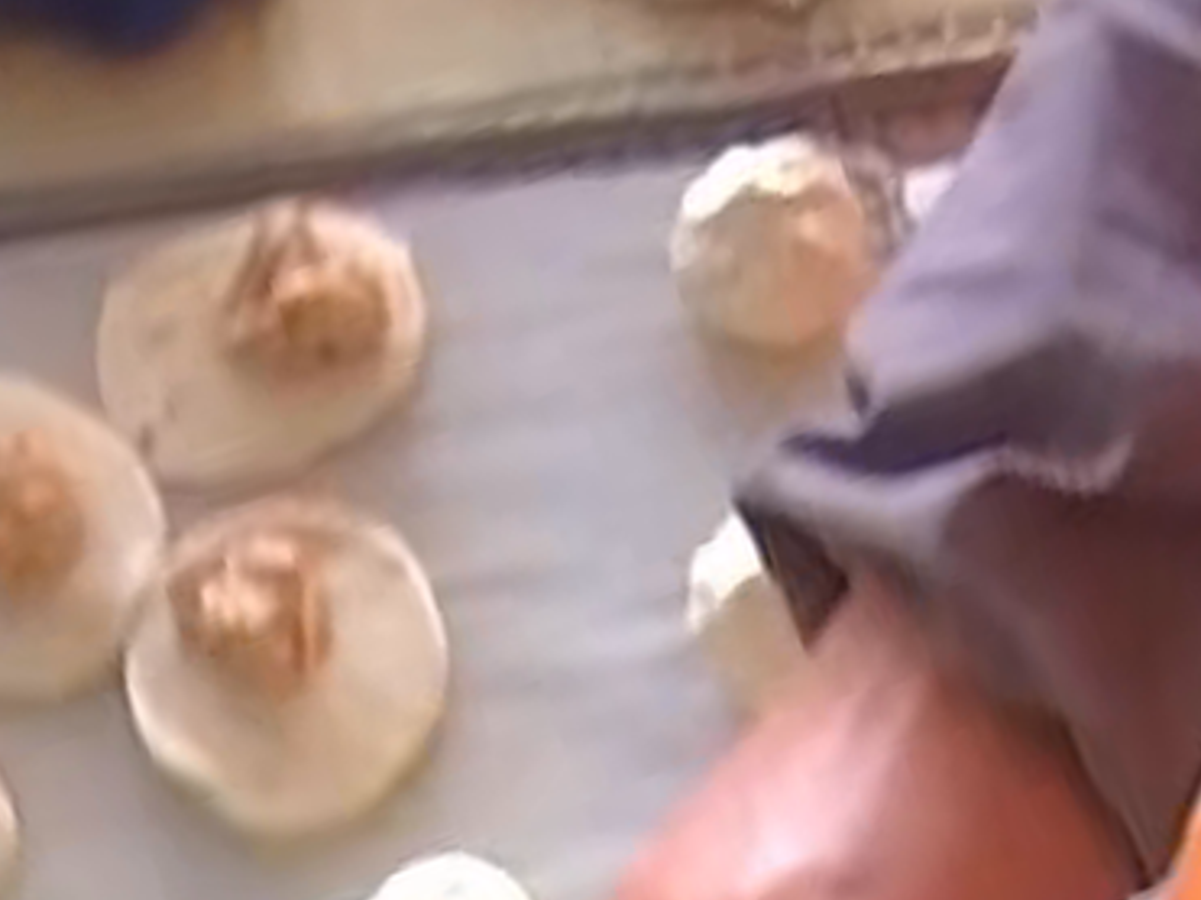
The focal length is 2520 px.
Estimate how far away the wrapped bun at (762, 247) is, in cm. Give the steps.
Endpoints: (783, 135), (782, 361)
True size ≈ 6.4 cm
Size in the image = √((783 − 782)² + (361 − 135)²) = 226 px
Depth = focal length × true size ÷ size in the image = 2520 × 6.4 ÷ 226 = 71.4 cm
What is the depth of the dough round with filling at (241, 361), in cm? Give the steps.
Endpoints: (96, 345), (428, 345)
True size ≈ 9.5 cm
Size in the image = 428 − 96 = 332 px
Depth = focal length × true size ÷ size in the image = 2520 × 9.5 ÷ 332 = 72.1 cm
